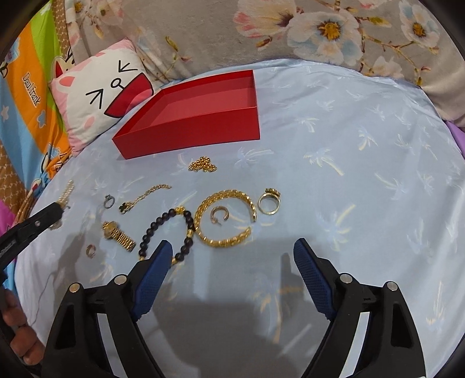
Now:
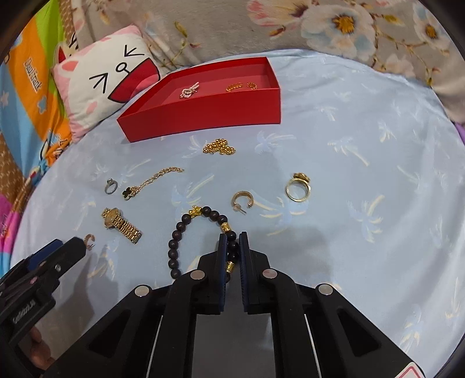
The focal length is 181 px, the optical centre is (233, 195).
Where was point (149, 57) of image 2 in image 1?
[142, 71]
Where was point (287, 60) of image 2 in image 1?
[274, 70]
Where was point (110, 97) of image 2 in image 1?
[106, 113]
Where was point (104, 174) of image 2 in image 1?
[103, 189]
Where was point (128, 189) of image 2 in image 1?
[124, 204]
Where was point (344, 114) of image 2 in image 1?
[324, 125]
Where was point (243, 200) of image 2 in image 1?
[220, 213]
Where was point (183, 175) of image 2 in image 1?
[171, 191]
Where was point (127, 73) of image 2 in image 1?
[121, 89]
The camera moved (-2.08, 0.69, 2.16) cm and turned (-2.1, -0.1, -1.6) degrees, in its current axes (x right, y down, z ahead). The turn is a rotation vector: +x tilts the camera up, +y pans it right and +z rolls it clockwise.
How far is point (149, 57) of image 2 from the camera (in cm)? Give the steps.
Same point in image 1: (142, 71)
Lens distortion: too large to triangulate
Depth ≈ 40.8 cm
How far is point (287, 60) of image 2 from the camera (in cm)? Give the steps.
Same point in image 1: (274, 70)
Lens distortion: too large to triangulate
Depth ≈ 34.8 cm
